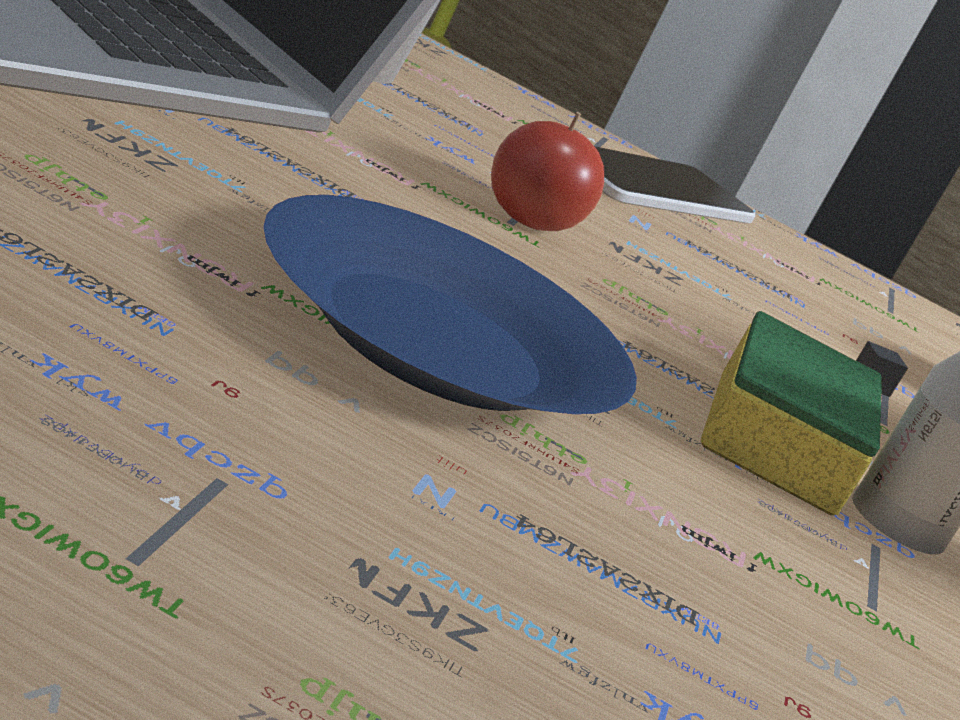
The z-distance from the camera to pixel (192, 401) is 21 inches.
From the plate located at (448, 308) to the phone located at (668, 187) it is 15 inches.
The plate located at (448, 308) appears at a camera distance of 28 inches.
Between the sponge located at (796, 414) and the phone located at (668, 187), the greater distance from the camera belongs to the phone.
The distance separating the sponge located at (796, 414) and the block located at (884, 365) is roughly 8 inches.
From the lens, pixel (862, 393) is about 29 inches away.
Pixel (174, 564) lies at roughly 18 inches from the camera.
